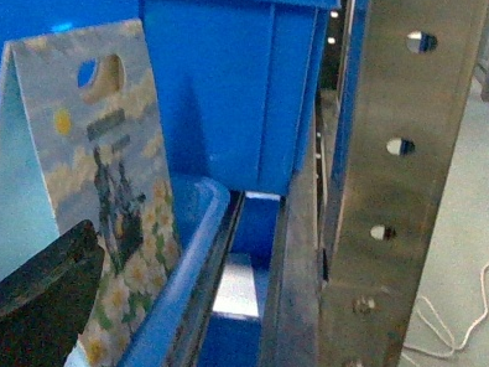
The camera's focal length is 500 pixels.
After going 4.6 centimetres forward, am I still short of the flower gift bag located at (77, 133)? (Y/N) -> Y.
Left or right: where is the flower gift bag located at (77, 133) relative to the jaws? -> Hmm, left.
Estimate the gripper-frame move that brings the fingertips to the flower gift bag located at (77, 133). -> Move 9.2 centimetres left, 4.0 centimetres down and 10.7 centimetres forward.
